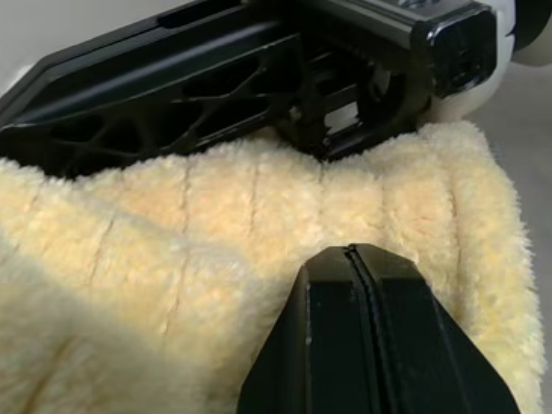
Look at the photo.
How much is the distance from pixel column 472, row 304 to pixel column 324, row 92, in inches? 2.1 in.
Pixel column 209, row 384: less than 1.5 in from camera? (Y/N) N.
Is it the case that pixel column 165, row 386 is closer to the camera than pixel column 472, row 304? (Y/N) Y.
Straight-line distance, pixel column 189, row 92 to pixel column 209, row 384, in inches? 2.3 in.
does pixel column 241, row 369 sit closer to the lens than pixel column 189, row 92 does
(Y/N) Y.
